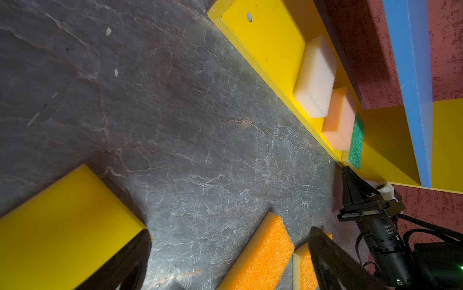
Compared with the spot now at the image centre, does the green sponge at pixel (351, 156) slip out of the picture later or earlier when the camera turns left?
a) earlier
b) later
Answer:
a)
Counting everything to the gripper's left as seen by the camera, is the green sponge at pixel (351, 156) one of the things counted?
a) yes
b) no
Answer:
b)
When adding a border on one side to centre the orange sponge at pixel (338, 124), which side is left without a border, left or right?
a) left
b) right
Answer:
a)
